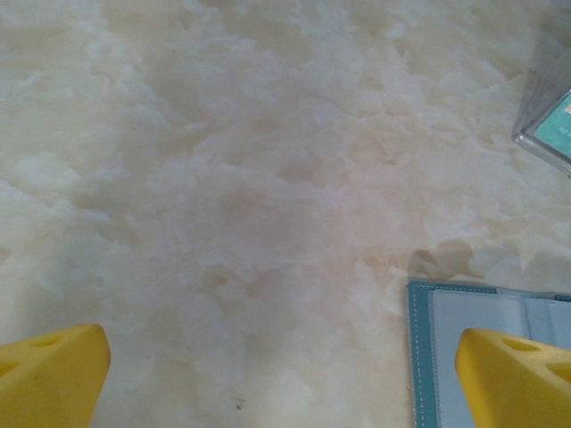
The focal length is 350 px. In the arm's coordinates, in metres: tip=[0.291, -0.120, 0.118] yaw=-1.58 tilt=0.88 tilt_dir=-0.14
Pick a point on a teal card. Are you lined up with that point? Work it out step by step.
Teal card: pixel (554, 131)
Going straight down, the gripper lands at: (250, 358)
Offset right in the picture ≈ 0.218 m
Offset up in the picture ≈ 0.159 m
Picture right, in the arm's axes = (cos(yaw), sin(yaw)) = (cos(-1.58), sin(-1.58)) = (-0.009, -1.000)
Picture up, in the arm's axes = (-sin(yaw), cos(yaw)) = (1.000, -0.009)
Move = offset right × picture right + offset up × picture up = 0.218 × (-0.009, -1.000) + 0.159 × (1.000, -0.009) = (0.157, -0.219) m
Target = tip + move = (0.291, -0.120) + (0.157, -0.219) = (0.448, -0.339) m
Distance to move = √(0.157² + (-0.219)²) = 0.269 m
Lined up (within 0.02 m)? 0.269 ≥ 0.02, so no
